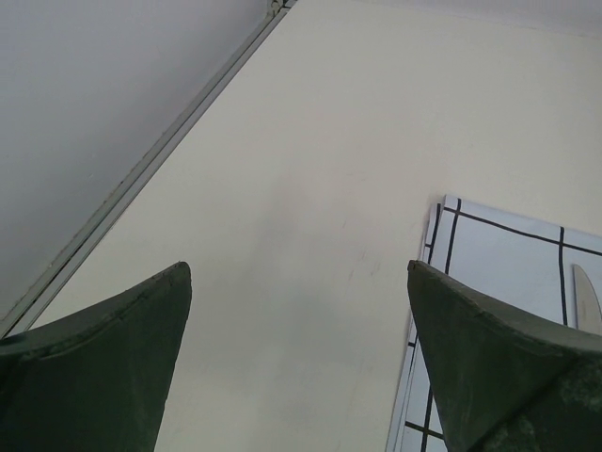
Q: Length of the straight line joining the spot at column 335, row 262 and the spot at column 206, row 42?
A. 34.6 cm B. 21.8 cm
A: A
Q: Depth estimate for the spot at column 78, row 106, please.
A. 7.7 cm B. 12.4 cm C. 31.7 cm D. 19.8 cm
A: C
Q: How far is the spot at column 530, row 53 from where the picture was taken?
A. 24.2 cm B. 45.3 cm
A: B
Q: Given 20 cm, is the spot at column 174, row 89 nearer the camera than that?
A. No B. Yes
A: A
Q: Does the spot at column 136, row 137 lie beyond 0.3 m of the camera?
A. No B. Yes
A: B
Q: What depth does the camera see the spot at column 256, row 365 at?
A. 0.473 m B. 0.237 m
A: B
